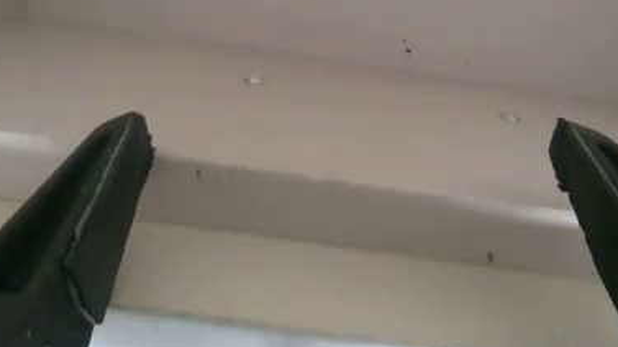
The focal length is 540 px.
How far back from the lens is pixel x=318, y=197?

13.8 centimeters

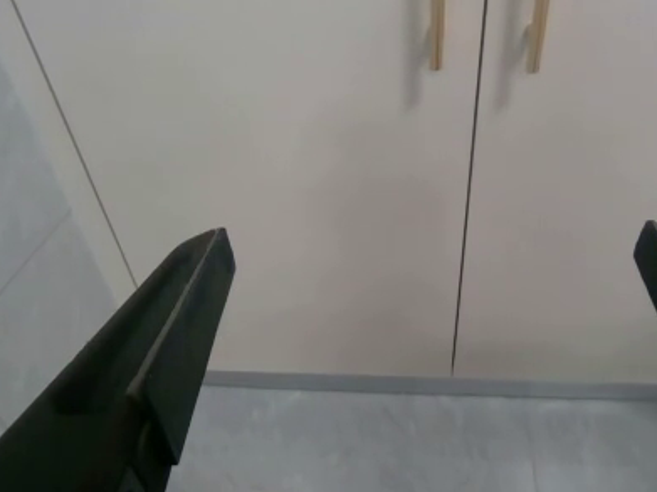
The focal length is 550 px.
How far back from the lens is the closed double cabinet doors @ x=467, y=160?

53.1 centimeters

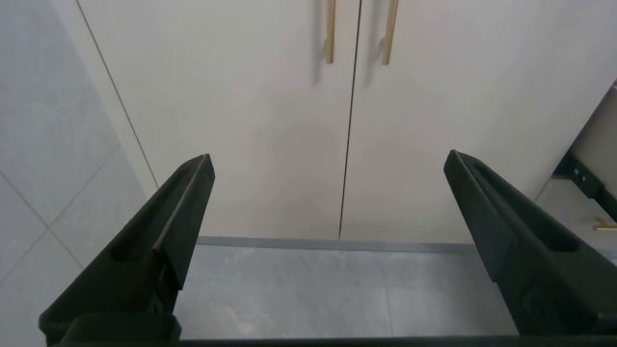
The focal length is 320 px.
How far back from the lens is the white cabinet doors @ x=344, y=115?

54.0 centimeters

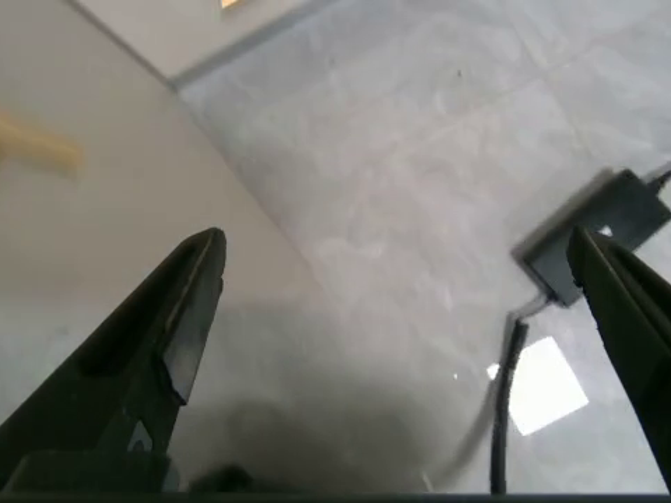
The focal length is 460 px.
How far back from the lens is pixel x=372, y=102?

75.4 centimeters

